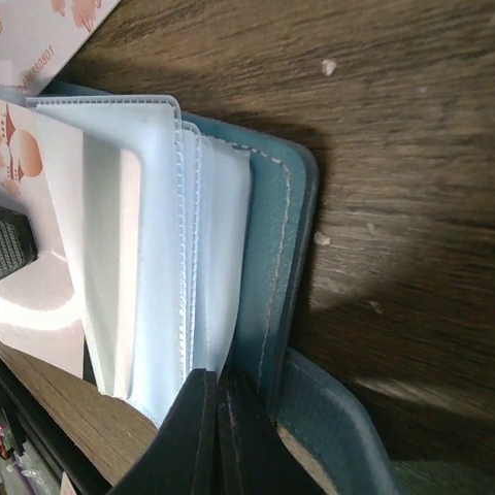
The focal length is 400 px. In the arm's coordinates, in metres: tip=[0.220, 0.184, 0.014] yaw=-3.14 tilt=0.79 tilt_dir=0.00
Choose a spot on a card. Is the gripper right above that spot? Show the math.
Card: pixel (25, 57)
Where the gripper would land: (238, 377)
Gap right in the picture ~ -0.078 m
Gap up in the picture ~ 0.073 m
Picture right, in the arm's axes = (cos(yaw), sin(yaw)) = (cos(-3.14), sin(-3.14)) = (-1.000, -0.002)
Picture up, in the arm's axes = (-sin(yaw), cos(yaw)) = (0.002, -1.000)
Move = gap right * picture right + gap up * picture up = -0.078 * (-1.000, -0.002) + 0.073 * (0.002, -1.000) = (0.078, -0.073) m
Target = tip + move = (0.220, 0.184) + (0.078, -0.073) = (0.298, 0.111) m
Length of the move = sqrt(0.078**2 + (-0.073)**2) = 0.107 m
Lined up (within 0.02 m)? 0.107 >= 0.02, so no
